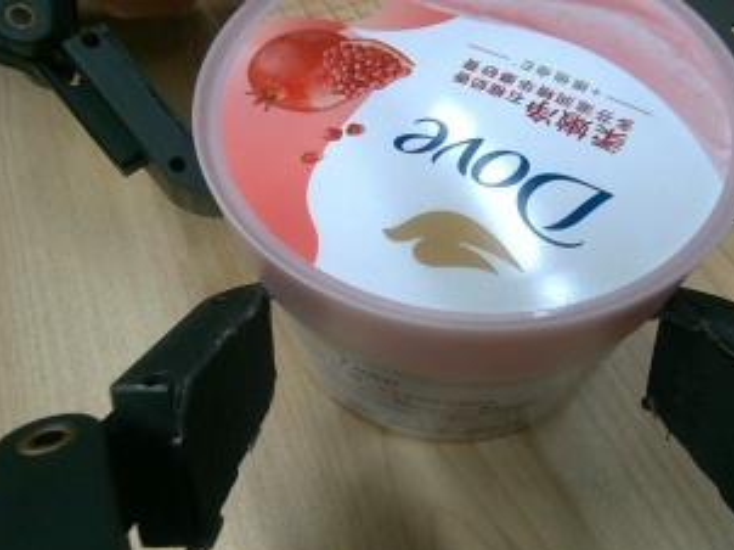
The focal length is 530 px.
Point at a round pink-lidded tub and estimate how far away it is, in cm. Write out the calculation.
Location: (480, 159)
Endpoints: (229, 220), (732, 220)
Apparent size = 732 - 229 = 503 px
Real size ≈ 6.6 cm
Distance = focal length * real size / apparent size = 530 * 6.6 / 503 = 7.0 cm
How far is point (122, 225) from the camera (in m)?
0.17
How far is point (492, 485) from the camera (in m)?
0.13
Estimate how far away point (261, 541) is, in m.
0.12
